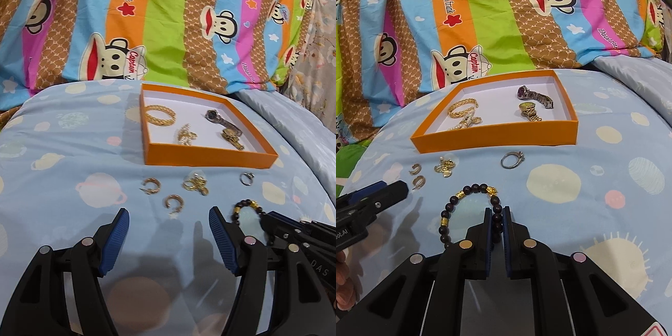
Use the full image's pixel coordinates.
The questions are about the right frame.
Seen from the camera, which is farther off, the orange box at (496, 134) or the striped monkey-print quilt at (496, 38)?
striped monkey-print quilt
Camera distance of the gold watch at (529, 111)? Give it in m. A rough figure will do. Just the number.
0.20
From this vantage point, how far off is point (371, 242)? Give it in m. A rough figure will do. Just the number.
0.13
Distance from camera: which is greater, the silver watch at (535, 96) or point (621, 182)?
silver watch at (535, 96)
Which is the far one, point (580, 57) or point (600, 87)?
point (580, 57)
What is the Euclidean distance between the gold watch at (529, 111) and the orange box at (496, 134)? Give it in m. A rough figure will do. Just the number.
0.07
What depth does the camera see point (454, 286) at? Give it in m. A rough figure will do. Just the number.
0.05
